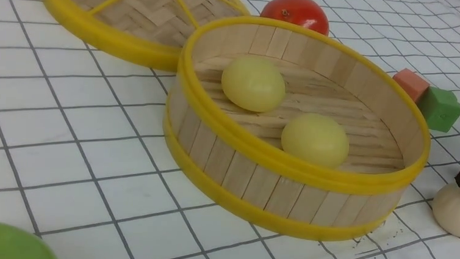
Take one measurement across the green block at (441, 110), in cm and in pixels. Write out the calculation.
True span ≈ 4.5 cm
Edge pixels: (422, 97), (455, 120)
Apparent span = √((455 − 422)² + (120 − 97)²) = 40 px
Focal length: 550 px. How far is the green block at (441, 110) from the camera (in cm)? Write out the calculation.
Distance = focal length × true span / apparent span = 550 × 4.5 / 40 = 61.9 cm
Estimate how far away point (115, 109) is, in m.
0.45
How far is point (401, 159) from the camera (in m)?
0.49
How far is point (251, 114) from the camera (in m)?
0.46
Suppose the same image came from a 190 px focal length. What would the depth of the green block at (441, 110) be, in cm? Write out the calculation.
Distance = focal length × true span / apparent span = 190 × 4.5 / 40 = 21.4 cm
